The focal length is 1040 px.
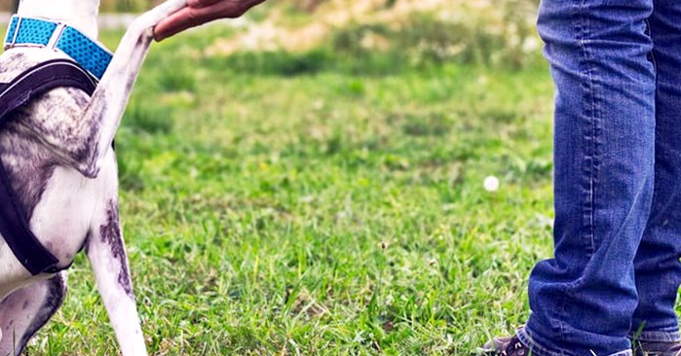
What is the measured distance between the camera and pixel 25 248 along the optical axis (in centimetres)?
207

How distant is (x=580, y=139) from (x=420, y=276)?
3.17ft

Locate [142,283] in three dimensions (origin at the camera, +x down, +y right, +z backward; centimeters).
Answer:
(30, -56, -292)

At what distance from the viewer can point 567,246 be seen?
2.09 m

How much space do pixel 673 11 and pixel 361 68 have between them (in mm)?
5390

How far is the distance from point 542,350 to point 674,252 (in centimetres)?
41

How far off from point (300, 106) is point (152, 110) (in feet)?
3.11

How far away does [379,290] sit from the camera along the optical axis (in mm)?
2817

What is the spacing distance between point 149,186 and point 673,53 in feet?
7.78

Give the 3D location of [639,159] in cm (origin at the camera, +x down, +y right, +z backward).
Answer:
(-4, 57, -205)

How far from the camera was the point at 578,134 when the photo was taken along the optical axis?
6.71 ft

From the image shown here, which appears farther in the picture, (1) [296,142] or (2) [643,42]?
(1) [296,142]

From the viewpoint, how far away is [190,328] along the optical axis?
2.54 m

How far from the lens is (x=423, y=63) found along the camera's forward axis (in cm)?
764

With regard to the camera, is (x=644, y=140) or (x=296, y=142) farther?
(x=296, y=142)

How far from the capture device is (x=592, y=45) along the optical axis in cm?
202

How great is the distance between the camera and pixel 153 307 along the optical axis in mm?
2691

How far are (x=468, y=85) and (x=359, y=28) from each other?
170 centimetres

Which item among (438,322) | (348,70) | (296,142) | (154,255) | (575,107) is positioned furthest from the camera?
(348,70)

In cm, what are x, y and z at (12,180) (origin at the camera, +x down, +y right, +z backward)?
(1, -67, -209)

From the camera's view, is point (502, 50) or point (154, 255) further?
point (502, 50)

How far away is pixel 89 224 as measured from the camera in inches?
82.8

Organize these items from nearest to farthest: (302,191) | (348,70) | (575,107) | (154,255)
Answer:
(575,107), (154,255), (302,191), (348,70)
